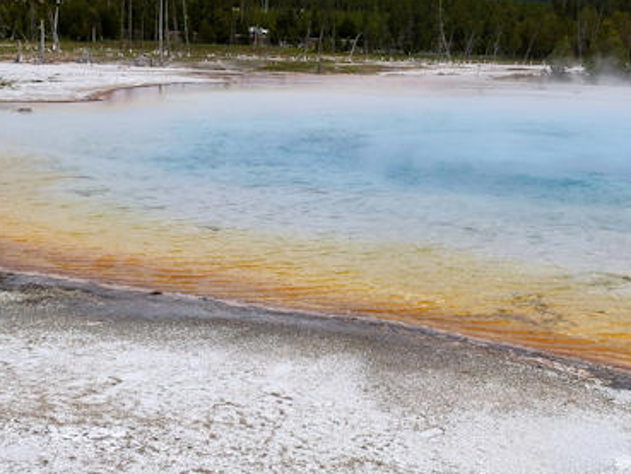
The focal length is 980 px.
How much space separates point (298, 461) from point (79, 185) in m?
10.7

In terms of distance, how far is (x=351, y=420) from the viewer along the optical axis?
5283 millimetres

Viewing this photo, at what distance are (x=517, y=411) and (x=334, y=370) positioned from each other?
3.94 feet

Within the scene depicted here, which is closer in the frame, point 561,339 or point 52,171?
point 561,339

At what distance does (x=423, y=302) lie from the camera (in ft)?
28.0

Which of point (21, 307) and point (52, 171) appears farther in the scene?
point (52, 171)

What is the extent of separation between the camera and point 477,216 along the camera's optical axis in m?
13.4

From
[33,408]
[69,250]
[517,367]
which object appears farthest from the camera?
[69,250]

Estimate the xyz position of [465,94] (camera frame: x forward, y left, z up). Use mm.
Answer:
(42247, -6573, 6193)

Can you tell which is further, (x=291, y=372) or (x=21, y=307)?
(x=21, y=307)

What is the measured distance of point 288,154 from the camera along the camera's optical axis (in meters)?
19.8

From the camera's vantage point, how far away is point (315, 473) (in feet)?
15.2

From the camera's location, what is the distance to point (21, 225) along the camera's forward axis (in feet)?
37.9

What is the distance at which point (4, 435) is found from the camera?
16.1ft

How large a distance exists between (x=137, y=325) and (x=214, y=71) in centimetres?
4957

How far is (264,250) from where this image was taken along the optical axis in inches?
416

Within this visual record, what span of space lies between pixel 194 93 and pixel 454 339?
32.0 meters

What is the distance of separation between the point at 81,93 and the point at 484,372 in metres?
29.6

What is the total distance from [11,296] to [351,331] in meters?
2.68

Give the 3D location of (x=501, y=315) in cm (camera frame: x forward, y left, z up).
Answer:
(811, -155, -65)

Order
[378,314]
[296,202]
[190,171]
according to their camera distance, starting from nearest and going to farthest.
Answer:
[378,314] < [296,202] < [190,171]

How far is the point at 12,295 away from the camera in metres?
7.75

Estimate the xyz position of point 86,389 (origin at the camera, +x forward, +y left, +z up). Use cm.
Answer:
(560, 128, -85)
